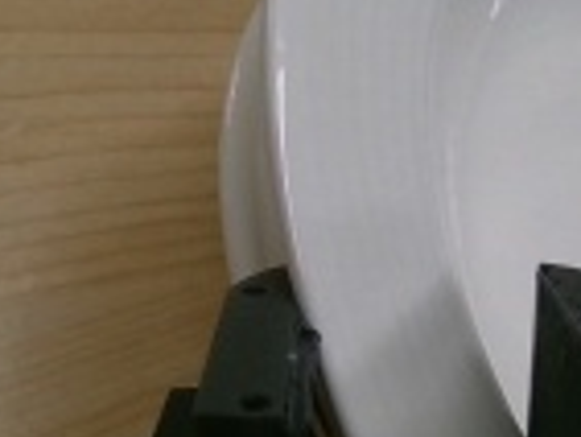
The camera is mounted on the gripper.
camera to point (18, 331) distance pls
0.148 metres

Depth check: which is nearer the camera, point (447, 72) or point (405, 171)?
Point (405, 171)

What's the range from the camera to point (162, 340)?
0.160 metres

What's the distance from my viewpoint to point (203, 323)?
0.165 metres

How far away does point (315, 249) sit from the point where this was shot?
0.091 metres

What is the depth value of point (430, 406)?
0.093 metres

